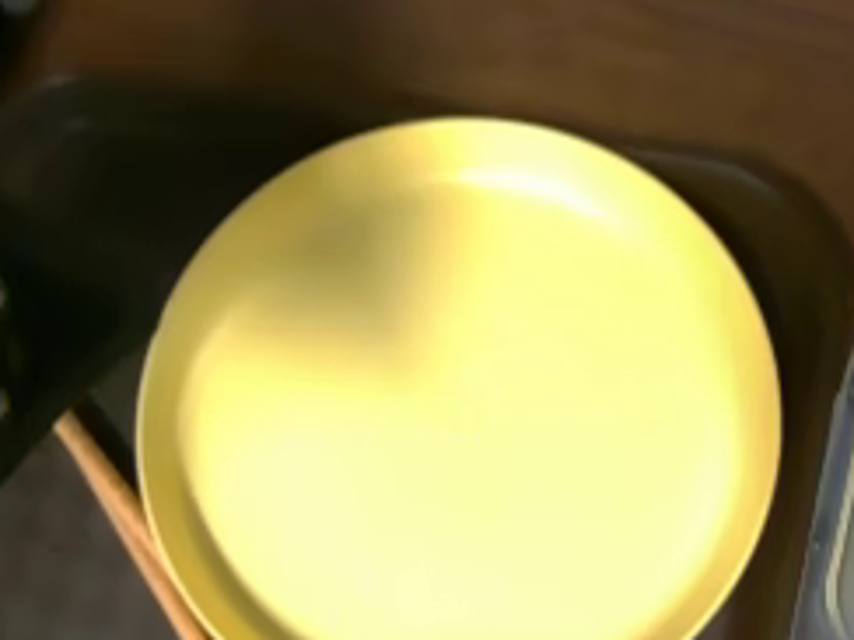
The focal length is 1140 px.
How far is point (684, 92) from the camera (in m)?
0.36
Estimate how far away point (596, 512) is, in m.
0.33
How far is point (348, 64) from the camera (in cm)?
39.4
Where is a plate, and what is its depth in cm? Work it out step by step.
Location: (460, 410)
Edge pixels: (138, 430), (778, 430)
Size in the image = 778 − 138 = 640 px
Actual size ≈ 18.7 cm
Depth = focal length × actual size / size in the image = 1140 × 18.7 / 640 = 33.3 cm
